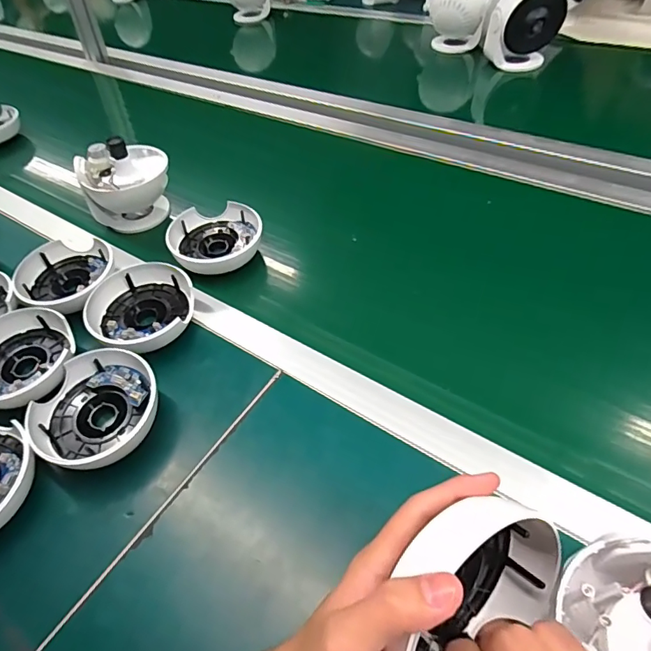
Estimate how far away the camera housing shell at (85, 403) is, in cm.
44.2
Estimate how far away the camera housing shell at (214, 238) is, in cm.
60.3
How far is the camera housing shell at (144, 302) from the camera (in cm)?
52.4
